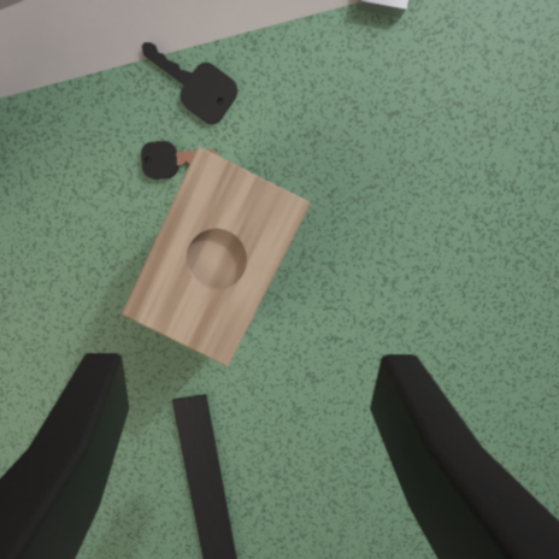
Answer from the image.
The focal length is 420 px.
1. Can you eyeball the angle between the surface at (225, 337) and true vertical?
90 degrees
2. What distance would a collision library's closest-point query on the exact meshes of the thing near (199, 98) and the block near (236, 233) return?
27 mm
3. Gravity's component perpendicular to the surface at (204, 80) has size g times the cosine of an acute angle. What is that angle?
0 degrees
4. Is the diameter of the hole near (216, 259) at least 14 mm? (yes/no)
Yes
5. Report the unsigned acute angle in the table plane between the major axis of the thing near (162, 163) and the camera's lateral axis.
2 degrees
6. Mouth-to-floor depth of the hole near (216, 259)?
6 mm
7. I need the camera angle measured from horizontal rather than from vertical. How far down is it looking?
84 degrees
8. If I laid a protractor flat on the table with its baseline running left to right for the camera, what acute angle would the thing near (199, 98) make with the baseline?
37 degrees
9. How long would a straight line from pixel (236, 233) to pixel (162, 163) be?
91 mm
